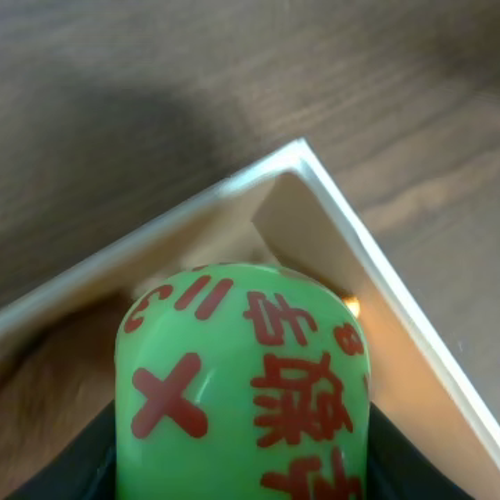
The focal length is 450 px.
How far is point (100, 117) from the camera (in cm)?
23.6
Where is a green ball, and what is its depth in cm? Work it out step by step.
Location: (245, 353)
Edges: (117, 381), (367, 381)
Apparent span = 367 - 117 = 250 px
Actual span: about 4.2 cm
Distance from the camera = focal length * actual span / apparent span = 450 * 4.2 / 250 = 7.6 cm
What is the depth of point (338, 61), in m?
0.257
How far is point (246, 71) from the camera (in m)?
0.250
